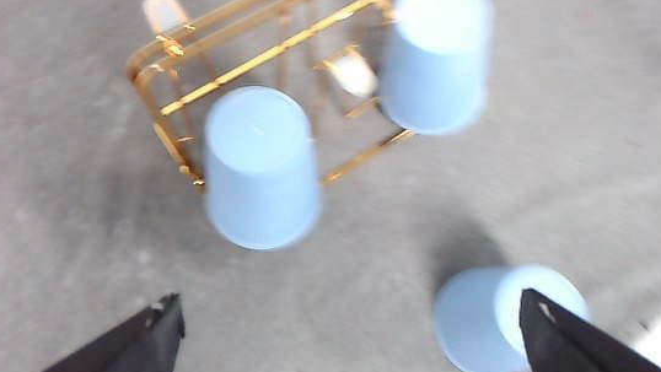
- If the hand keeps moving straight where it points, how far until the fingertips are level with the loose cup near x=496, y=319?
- 6.2 inches.
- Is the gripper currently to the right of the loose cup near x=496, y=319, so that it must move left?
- nope
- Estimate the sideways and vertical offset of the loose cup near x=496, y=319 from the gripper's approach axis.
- Right by 3.1 inches / down by 4.5 inches.
